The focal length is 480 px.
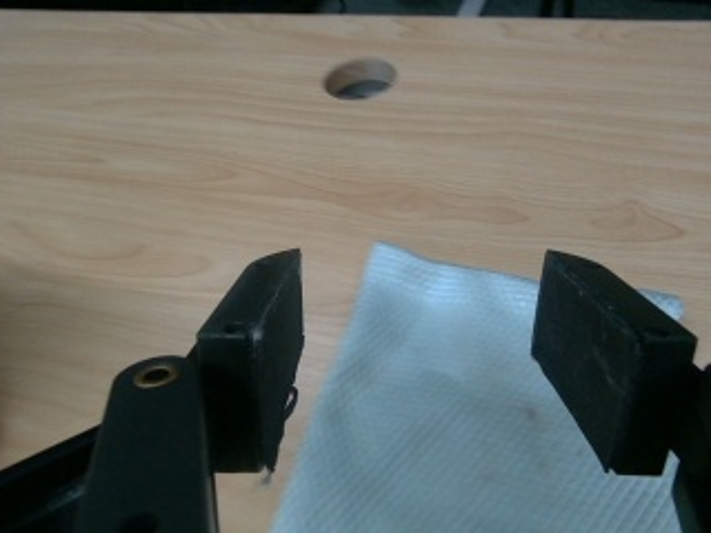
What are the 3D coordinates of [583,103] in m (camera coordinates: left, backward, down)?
(-0.131, -0.271, -0.094)

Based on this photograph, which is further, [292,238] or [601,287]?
[292,238]

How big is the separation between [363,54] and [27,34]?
340 millimetres

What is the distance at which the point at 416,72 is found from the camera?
317 millimetres

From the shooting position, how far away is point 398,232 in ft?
0.771

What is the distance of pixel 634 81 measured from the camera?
277mm

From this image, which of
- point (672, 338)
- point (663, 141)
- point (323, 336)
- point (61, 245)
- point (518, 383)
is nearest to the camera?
point (672, 338)

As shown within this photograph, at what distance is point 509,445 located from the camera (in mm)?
163

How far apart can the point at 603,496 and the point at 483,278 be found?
88 mm

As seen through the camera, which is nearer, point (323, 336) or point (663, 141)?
point (323, 336)

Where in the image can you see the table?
[125, 145]

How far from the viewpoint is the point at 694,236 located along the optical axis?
20.6 cm

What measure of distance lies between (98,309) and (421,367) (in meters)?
0.159

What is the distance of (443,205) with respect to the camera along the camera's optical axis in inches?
9.50

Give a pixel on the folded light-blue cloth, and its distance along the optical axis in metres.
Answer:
(469, 411), 0.172 metres

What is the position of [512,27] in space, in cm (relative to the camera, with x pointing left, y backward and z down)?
(-11.0, -33.3, -16.7)

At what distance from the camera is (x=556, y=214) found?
22.6cm

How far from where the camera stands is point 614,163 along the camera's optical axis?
9.45 inches

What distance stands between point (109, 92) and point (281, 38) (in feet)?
0.441
